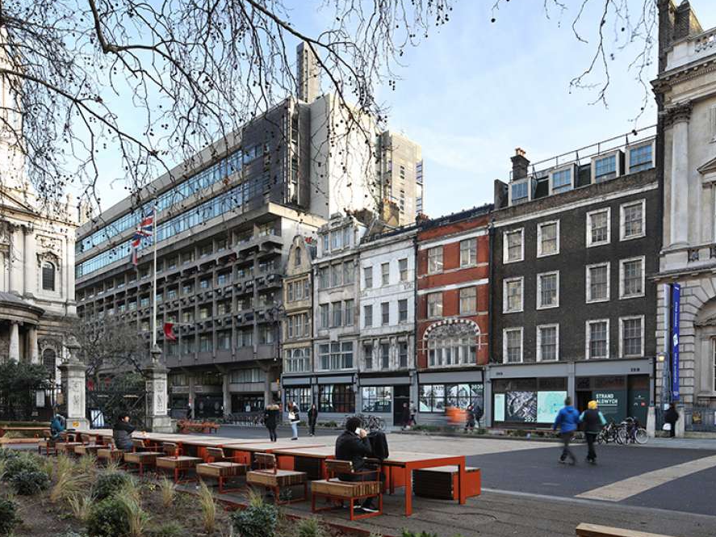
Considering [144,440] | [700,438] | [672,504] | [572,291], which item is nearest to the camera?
[672,504]

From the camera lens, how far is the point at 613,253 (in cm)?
3408

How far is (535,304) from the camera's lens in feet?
123

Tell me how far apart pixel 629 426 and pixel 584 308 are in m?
9.72

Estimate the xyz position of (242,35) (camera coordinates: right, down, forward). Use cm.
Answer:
(-119, -241, 684)

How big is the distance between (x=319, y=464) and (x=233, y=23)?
8793 mm

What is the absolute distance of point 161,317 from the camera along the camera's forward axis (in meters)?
74.0

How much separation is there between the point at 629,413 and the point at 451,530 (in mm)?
26849

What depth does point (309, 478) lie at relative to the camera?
1325 centimetres

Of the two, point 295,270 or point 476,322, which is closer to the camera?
point 476,322

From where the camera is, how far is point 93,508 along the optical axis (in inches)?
349

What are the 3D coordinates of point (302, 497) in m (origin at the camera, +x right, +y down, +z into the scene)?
(-0.99, 4.10, 11.83)

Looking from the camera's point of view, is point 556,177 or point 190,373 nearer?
point 556,177

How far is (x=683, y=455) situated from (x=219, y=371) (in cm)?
5046

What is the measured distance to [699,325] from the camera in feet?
97.1

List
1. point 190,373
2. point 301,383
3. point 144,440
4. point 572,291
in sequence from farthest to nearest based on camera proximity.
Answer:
point 190,373
point 301,383
point 572,291
point 144,440

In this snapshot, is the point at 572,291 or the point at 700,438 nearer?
the point at 700,438

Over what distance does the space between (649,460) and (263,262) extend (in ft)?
147

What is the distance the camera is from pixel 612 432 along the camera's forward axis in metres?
26.7

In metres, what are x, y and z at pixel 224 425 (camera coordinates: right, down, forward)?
(-10.23, 12.02, 50.66)

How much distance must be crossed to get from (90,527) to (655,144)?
32.8m

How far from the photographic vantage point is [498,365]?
127 feet

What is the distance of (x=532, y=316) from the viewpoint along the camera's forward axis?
3765cm
